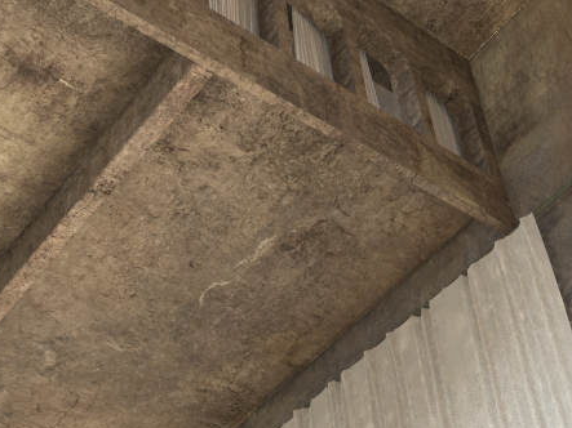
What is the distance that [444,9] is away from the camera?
12.4 metres

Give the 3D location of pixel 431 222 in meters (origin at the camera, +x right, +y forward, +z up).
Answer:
(1.49, 11.51, -0.08)

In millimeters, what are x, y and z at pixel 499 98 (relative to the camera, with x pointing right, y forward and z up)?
(2274, 12037, 1237)

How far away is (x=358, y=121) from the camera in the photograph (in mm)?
10173

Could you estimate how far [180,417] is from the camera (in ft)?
44.3

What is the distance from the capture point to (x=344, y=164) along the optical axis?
35.7 ft

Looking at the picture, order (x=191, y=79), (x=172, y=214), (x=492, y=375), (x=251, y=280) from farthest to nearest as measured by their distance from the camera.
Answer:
(x=251, y=280) → (x=172, y=214) → (x=492, y=375) → (x=191, y=79)

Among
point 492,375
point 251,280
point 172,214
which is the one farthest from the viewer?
point 251,280

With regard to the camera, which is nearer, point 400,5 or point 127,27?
point 127,27

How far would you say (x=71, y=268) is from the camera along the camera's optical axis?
38.2 feet

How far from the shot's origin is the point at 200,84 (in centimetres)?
946

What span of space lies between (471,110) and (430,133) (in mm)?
1237

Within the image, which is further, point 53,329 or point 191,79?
point 53,329

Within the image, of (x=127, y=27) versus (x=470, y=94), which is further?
(x=470, y=94)

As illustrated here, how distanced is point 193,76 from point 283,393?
5002mm

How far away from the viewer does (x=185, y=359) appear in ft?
41.8

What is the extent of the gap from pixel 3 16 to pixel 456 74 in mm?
4971

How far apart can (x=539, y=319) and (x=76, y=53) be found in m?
4.57

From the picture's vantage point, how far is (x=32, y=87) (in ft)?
33.0

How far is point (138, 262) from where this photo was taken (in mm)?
11632

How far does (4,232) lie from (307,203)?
290cm

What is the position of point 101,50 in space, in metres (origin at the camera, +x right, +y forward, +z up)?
(-1.53, 9.84, 1.36)

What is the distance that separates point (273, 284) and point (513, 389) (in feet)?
10.5
